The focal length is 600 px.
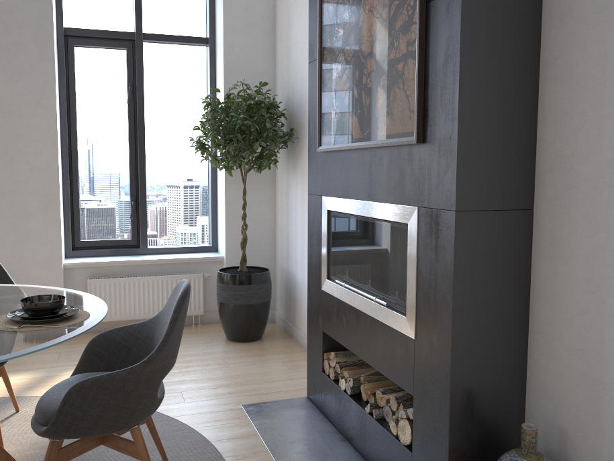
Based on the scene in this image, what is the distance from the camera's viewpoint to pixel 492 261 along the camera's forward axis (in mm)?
2082

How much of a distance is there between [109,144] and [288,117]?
1.61m

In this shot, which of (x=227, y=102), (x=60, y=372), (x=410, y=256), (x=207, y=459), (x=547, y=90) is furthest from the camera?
(x=227, y=102)

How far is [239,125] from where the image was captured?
4.27m

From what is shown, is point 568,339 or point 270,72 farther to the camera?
point 270,72

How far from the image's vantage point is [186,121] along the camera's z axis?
5.32 meters

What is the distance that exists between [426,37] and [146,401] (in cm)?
167

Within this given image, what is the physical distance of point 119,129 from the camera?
514 centimetres

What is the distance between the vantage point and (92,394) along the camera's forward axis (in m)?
2.05

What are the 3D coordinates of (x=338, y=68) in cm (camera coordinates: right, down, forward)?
(15, -79, 289)

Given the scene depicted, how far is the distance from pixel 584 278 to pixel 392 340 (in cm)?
83

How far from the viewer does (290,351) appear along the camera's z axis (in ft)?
14.5

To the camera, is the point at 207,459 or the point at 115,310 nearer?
the point at 207,459

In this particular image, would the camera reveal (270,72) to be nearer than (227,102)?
No

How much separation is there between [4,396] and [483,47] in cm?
324

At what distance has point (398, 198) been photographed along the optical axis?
2.39 metres

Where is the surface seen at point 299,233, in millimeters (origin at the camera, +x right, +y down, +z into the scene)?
(-57, 21, 4594)

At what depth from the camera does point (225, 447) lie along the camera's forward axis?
2886 mm

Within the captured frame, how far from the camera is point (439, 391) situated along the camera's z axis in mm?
2143

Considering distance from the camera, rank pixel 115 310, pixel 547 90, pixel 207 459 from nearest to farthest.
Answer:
pixel 547 90 → pixel 207 459 → pixel 115 310

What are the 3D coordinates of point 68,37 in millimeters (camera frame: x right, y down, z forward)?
(-1987, -1608, 4914)

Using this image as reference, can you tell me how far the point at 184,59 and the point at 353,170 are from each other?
3.06m

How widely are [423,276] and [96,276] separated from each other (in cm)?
345
